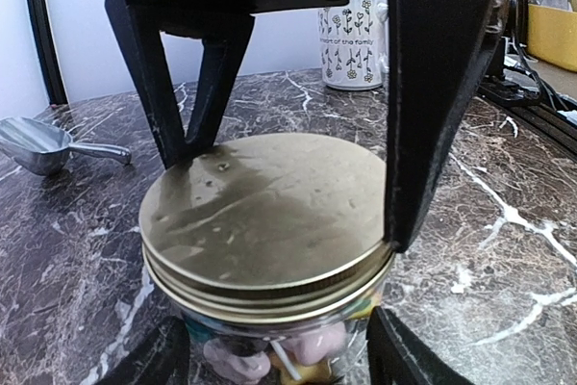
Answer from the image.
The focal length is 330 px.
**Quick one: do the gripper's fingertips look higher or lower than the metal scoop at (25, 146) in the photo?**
lower

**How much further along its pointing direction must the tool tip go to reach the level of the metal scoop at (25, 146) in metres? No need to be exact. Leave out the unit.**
0.19

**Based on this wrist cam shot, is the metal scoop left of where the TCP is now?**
yes

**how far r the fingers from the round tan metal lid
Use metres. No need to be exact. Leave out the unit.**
0.04

